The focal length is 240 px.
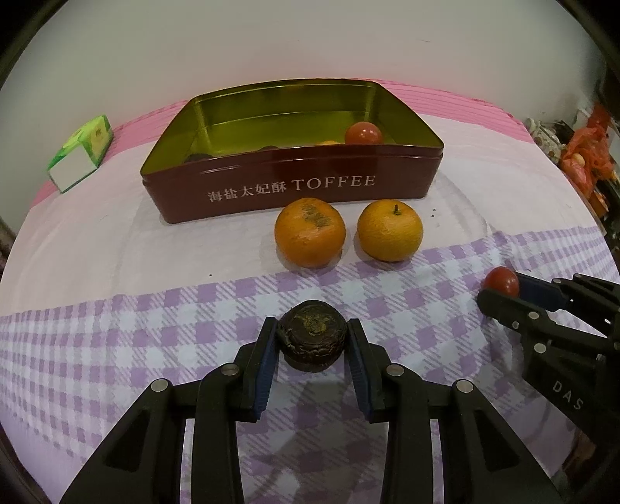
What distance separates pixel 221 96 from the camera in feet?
0.75

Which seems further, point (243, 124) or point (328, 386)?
point (243, 124)

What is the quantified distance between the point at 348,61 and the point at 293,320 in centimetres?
48.4

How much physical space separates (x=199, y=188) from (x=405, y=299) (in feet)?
0.52

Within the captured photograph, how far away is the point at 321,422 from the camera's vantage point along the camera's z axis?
104 mm

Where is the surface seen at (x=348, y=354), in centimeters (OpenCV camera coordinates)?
(1.8, 4.5, 10.9)

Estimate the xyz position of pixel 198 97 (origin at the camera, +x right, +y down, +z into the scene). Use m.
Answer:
(-0.140, -0.204, 0.220)

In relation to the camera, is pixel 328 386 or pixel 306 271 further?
pixel 306 271

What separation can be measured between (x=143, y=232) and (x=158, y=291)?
0.07 m

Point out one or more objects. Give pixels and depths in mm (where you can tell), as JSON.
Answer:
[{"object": "green box", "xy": [83, 153]}, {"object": "cloth", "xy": [155, 310], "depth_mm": 133}, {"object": "tomato", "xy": [363, 134], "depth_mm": 161}]

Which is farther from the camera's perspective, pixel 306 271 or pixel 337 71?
pixel 337 71

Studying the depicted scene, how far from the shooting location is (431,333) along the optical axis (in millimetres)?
128

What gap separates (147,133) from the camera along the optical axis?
10.99 inches

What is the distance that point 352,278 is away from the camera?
0.15 meters

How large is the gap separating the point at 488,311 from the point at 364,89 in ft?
0.94

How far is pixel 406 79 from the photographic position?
37.2 centimetres

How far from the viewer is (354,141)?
0.16m

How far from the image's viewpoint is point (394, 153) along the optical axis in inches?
5.80
